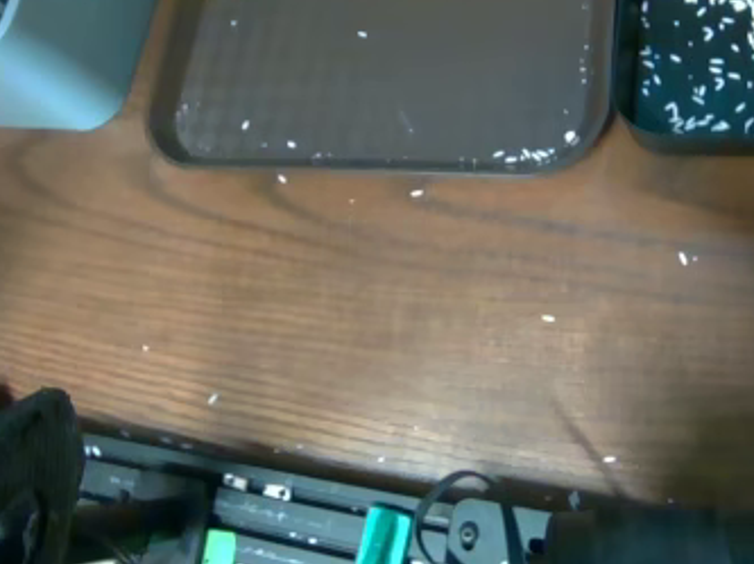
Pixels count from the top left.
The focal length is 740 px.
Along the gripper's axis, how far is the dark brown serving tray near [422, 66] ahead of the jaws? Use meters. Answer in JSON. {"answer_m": 0.367}
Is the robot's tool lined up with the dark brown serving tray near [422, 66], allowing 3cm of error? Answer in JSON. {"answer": false}
